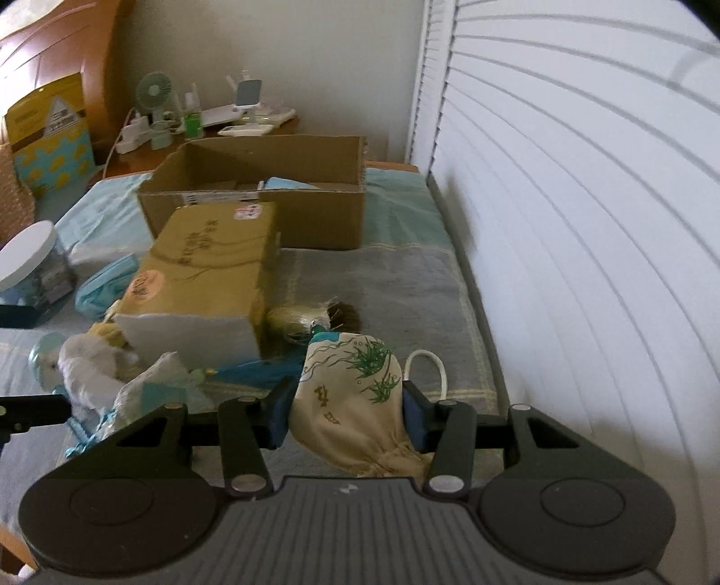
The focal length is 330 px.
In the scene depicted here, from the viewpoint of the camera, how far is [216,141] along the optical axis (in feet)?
1.177

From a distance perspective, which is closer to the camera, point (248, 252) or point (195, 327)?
point (195, 327)

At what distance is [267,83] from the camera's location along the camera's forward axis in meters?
0.805

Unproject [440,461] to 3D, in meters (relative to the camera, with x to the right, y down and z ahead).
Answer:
(0.019, 0.032, 0.063)

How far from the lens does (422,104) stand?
730mm

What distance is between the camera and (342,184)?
1.298 ft

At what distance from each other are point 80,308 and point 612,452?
389mm

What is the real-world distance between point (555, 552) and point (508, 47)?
329mm

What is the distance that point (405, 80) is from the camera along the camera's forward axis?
78.2 cm

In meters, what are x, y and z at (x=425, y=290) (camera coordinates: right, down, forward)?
(0.066, -0.015, 0.279)

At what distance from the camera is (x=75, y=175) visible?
654mm

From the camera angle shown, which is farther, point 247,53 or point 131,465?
point 247,53

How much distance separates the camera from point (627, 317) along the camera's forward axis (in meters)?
0.113

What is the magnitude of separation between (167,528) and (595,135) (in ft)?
0.732

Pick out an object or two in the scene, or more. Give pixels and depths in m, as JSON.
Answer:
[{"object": "cream drawstring pouch", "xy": [351, 395], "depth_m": 0.121}, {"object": "open cardboard box", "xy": [321, 220], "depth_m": 0.291}, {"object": "grey blanket", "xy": [396, 288], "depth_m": 0.279}]

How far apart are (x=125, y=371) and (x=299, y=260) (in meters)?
0.182

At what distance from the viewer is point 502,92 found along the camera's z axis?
228 millimetres

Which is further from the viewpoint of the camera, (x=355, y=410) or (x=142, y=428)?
(x=355, y=410)
